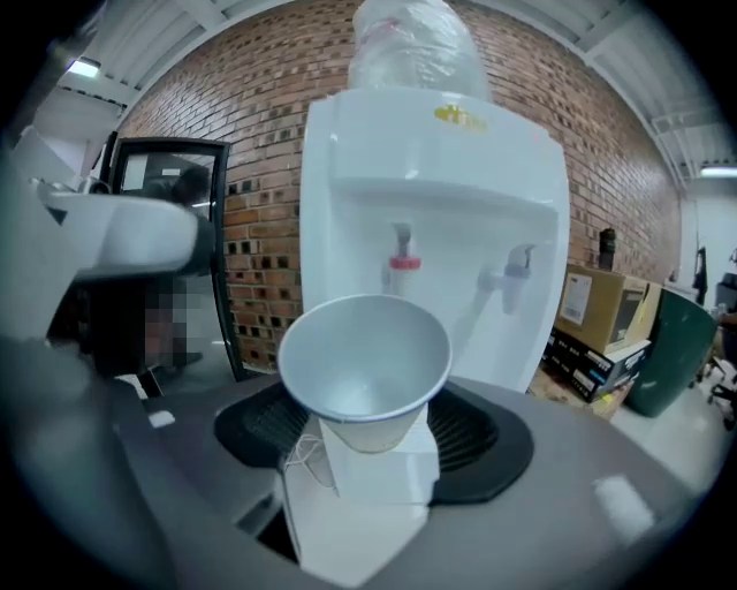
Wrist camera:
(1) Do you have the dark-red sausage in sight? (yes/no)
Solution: no
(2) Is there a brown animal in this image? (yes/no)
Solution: no
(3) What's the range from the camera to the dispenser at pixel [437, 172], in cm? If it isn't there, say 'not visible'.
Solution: 12.2 centimetres
